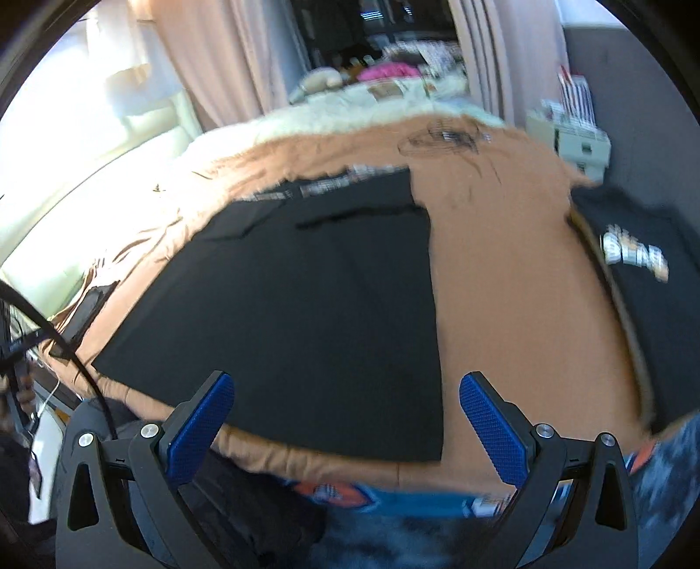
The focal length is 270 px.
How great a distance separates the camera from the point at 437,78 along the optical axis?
1303mm

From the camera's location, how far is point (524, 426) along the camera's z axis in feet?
0.23

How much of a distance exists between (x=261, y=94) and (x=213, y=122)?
1.394 ft

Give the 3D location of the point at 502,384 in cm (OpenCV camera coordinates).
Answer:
(15.7, 9.2, 23.3)

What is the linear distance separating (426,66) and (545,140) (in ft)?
3.05

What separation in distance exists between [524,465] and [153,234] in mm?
1107

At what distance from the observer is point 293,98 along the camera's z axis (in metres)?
1.41

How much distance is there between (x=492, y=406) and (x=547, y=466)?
3.7 cm

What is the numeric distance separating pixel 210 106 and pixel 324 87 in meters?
0.81

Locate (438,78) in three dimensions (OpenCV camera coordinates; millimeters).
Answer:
(593, -1411, 1303)

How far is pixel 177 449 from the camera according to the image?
0.06 m

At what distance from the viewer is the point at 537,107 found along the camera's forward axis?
42.24 inches

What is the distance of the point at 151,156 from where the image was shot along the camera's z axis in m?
1.16

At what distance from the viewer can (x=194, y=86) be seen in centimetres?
127.3

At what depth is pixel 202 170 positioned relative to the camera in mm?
1169

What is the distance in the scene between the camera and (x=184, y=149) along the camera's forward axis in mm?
1418

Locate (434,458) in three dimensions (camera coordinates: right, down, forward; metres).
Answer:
(0.073, 0.139, 0.191)

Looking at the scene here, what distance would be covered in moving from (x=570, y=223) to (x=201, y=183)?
1363 millimetres
